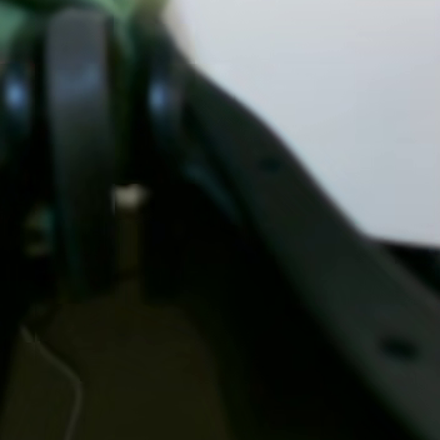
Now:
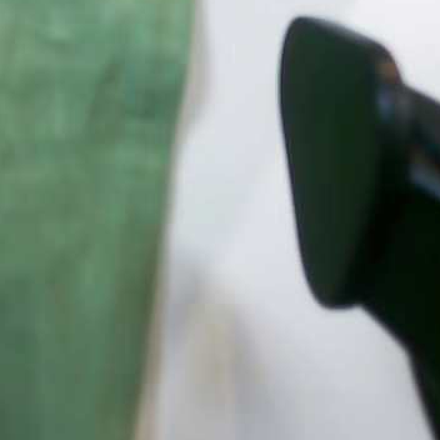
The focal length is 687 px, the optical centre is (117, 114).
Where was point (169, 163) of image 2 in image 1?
out of view
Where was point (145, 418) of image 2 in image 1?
out of view
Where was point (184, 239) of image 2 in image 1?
out of view
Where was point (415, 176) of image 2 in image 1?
on the gripper
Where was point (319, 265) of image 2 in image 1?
on the gripper
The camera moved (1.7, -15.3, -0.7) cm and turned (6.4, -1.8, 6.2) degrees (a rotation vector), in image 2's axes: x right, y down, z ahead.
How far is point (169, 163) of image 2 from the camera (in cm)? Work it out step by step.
Match in image 1: out of view, so can't triangulate
Estimated depth ≈ 20.6 cm
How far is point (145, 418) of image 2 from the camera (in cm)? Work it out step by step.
Match in image 1: out of view, so can't triangulate
Estimated depth ≈ 19.8 cm
